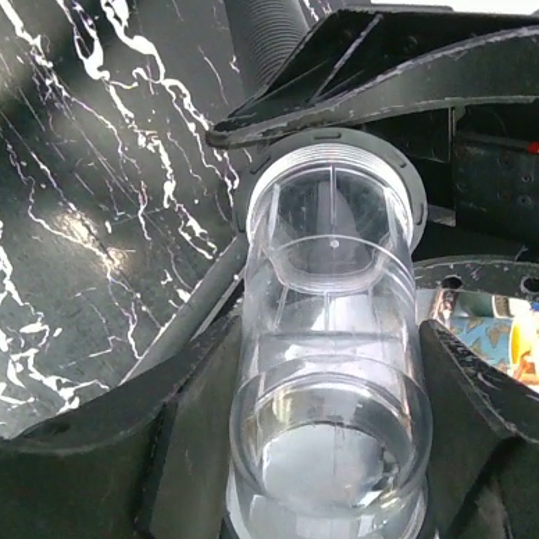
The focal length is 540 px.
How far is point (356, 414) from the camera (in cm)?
10.8
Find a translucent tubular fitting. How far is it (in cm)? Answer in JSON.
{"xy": [331, 420], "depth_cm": 10.9}
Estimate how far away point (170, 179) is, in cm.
41.9
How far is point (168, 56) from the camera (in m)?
0.417
